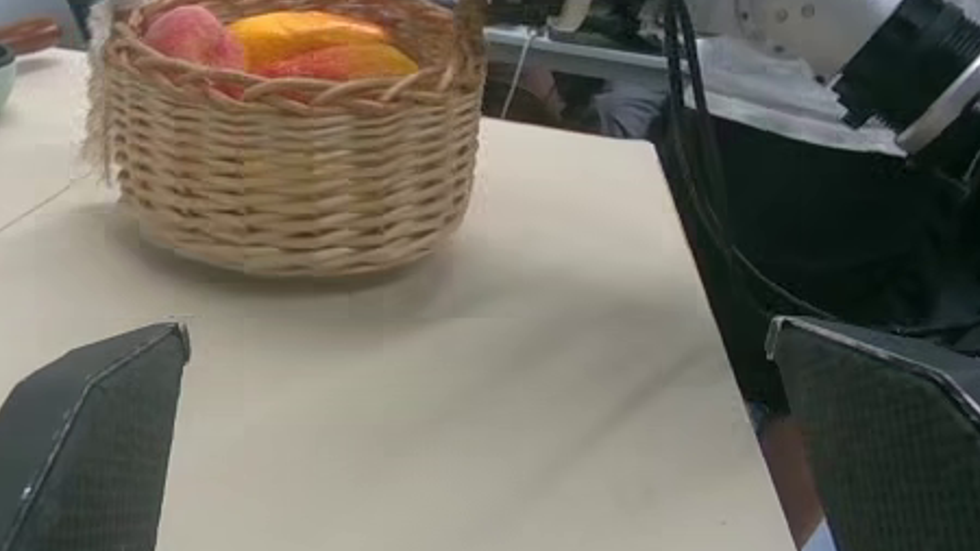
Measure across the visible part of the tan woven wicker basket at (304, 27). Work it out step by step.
Actual size ~ 17.9 cm
Opposite edges: (108, 5), (482, 47)
Size in the image = sqrt((482 - 108)**2 + (47 - 5)**2) = 376 px
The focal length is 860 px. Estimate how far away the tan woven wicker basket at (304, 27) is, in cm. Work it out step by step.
Depth = focal length * actual size / size in the image = 860 * 17.9 / 376 = 40.9 cm
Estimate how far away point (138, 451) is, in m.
0.083
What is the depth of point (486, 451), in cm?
33.8
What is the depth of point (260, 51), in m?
0.477
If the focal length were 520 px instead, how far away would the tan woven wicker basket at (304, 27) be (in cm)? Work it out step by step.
Depth = focal length * actual size / size in the image = 520 * 17.9 / 376 = 24.8 cm
